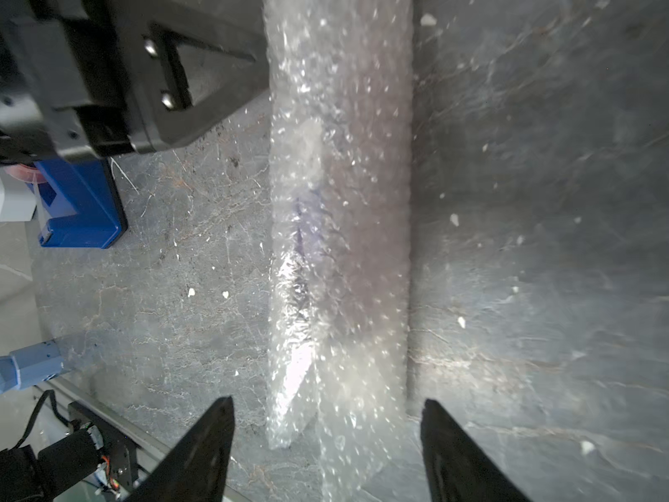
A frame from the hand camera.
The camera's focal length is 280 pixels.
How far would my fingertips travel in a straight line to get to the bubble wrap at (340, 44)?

142 mm.

